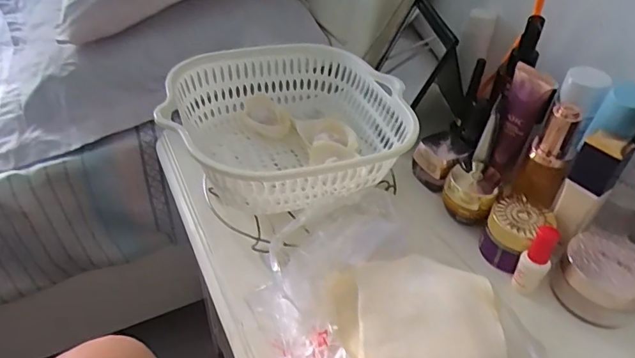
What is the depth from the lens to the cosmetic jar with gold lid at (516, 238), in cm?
43.0
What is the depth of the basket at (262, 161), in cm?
46.7
